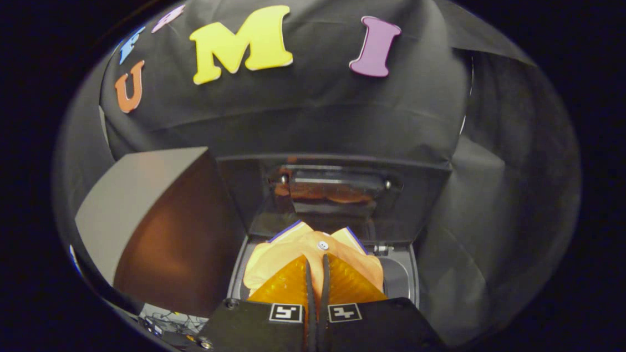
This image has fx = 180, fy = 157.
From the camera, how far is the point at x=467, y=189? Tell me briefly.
It's 43.6 cm away.
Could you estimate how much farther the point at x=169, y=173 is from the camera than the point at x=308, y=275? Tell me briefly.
12.2 cm.
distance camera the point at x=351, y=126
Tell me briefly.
62.4 cm.
